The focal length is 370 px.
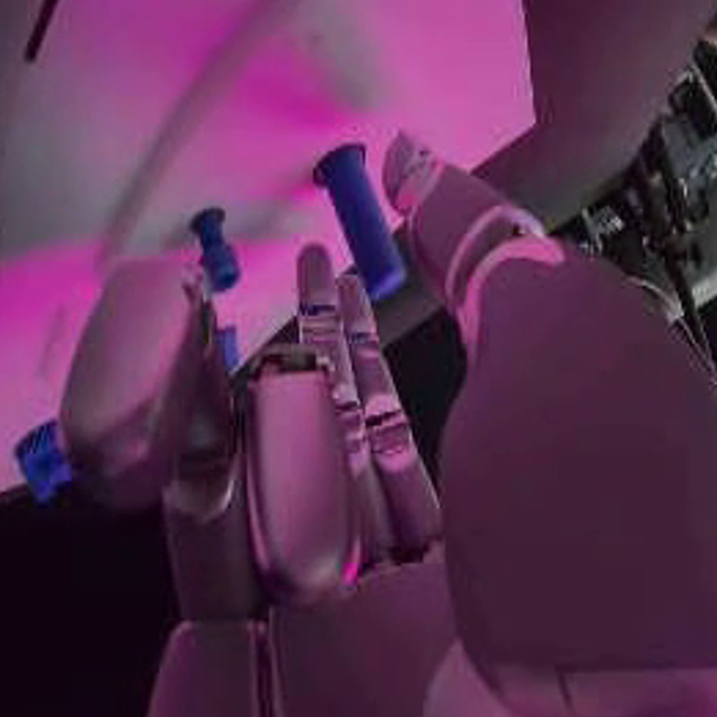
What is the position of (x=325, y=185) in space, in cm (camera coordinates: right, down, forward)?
(-1.3, -5.0, 13.0)

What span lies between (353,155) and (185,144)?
0.191 ft

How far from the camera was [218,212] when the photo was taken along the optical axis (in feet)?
0.394

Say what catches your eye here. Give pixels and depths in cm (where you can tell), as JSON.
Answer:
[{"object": "blue peg", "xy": [358, 221], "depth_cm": 12.3}, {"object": "white task board", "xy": [166, 15]}]

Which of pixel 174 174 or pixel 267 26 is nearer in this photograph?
pixel 267 26

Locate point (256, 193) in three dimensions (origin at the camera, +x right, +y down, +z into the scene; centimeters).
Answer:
(-3.8, -4.6, 12.6)

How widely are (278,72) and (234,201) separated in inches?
1.72

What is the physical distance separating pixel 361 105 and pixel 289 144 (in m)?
0.026

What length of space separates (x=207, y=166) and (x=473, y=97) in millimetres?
110

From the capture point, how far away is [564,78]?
0.149m

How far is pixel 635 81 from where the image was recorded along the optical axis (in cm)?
17.7

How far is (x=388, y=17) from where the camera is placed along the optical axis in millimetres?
88

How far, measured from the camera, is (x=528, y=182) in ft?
0.892

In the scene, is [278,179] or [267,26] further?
[278,179]

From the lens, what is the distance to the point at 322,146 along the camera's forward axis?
122mm

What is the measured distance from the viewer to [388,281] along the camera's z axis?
12.5 cm

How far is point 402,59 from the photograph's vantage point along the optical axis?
0.104 m

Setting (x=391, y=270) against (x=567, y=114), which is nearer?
(x=391, y=270)
